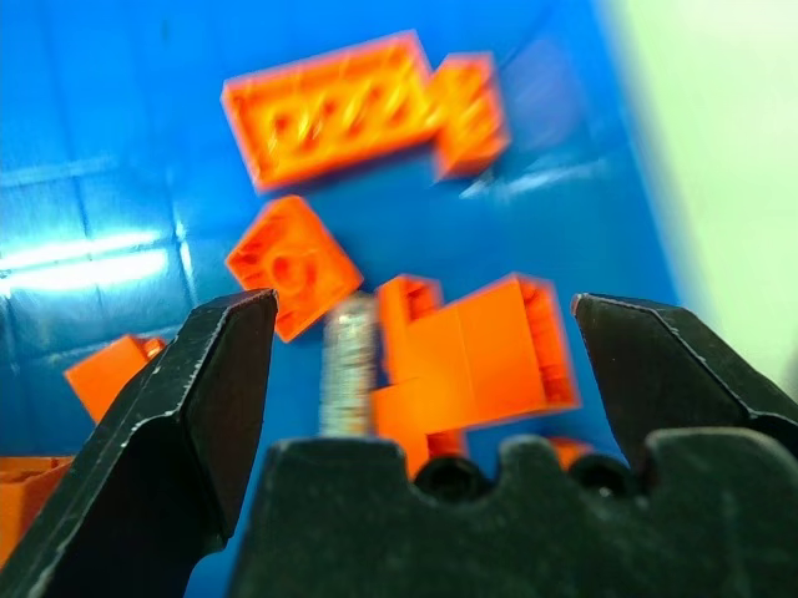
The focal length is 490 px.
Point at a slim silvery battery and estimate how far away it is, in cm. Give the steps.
Location: (349, 364)
Endpoints: (321, 363), (376, 365)
Span in the image = √((376 − 321)² + (365 − 363)²) = 55 px
Real span ≈ 1.7 cm
Distance from the camera = focal length × real span ÷ span in the image = 490 × 1.7 ÷ 55 = 15.1 cm
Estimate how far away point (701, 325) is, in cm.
7.4
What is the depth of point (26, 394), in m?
0.14
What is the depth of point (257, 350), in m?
0.09
